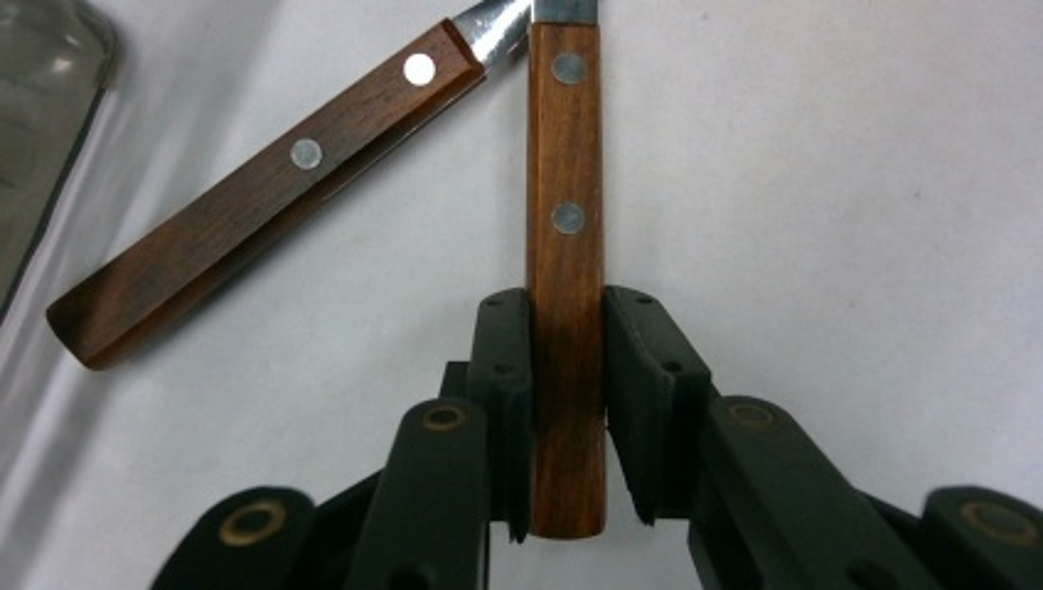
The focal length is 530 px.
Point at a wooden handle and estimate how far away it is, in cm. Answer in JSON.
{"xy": [567, 256], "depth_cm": 8.8}
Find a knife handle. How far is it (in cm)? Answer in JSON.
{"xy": [168, 271], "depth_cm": 10.2}
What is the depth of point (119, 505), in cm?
11.1
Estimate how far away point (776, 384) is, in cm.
10.8
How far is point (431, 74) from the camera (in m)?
0.102
